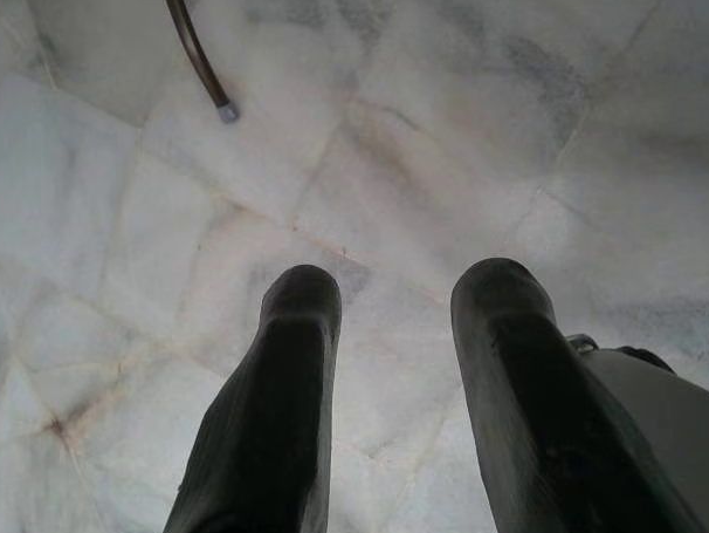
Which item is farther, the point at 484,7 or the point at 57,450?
the point at 57,450

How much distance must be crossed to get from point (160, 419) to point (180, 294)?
20.0 cm

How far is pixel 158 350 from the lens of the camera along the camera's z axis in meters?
0.720

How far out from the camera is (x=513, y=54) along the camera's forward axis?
0.573m

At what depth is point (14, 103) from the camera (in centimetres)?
77.5

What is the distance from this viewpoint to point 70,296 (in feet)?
2.470

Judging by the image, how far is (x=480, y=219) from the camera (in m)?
0.594

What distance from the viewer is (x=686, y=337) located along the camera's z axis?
558mm

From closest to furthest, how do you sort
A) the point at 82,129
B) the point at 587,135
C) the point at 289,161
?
the point at 587,135 < the point at 289,161 < the point at 82,129

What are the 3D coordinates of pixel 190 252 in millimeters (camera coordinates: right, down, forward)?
(-236, -20, 691)

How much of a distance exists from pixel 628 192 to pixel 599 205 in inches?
1.39

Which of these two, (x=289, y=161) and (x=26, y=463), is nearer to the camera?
(x=289, y=161)

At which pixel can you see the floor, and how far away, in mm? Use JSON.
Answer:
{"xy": [453, 129], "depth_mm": 594}

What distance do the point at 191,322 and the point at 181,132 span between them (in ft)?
0.890

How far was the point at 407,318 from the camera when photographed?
624 millimetres

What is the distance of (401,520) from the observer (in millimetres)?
651

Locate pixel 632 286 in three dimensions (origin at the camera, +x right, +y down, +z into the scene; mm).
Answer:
(333, 24, 565)

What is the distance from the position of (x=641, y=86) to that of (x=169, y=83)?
24.08 inches
